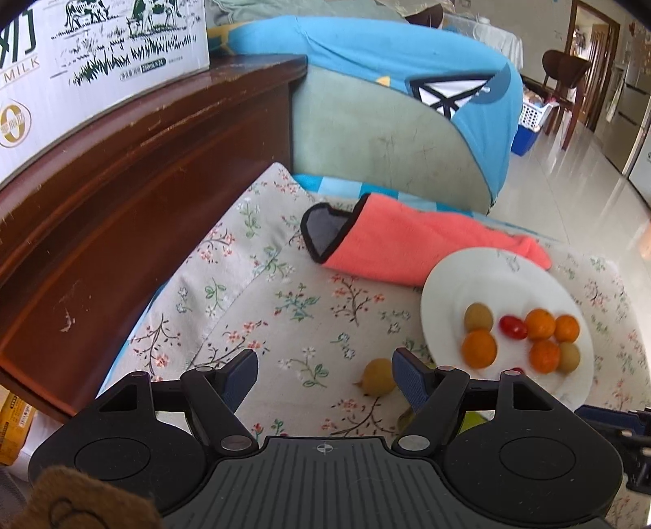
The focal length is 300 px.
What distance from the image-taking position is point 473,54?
0.26m

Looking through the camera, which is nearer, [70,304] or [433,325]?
[70,304]

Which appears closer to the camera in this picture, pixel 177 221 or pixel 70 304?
pixel 70 304

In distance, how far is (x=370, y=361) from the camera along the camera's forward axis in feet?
0.78

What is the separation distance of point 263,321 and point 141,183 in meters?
0.15

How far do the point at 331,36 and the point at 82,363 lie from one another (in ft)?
1.48

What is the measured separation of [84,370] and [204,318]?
120mm

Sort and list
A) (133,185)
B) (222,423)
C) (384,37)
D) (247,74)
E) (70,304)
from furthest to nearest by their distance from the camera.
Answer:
(384,37) → (247,74) → (133,185) → (70,304) → (222,423)

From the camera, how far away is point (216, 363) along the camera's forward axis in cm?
23.3

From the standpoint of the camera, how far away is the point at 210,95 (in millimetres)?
208

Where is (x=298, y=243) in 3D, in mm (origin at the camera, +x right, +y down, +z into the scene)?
(-31, -43, 335)

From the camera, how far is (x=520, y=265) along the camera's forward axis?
11.71 inches

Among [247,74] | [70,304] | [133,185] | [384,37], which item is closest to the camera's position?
[70,304]

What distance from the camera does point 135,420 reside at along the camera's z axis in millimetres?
62

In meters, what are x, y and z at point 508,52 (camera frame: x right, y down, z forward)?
(1.321, -1.659, 1.422)

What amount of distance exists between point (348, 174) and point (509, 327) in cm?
31.8

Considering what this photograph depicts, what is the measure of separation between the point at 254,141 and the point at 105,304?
24.4 centimetres

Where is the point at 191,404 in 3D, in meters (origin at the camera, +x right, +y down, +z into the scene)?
(-0.039, 0.035, 0.076)

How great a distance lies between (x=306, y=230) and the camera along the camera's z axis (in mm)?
346

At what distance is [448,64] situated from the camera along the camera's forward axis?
27.4 cm

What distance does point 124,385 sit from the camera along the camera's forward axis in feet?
0.26

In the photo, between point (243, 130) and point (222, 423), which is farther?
point (243, 130)

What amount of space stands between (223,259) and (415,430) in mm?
251
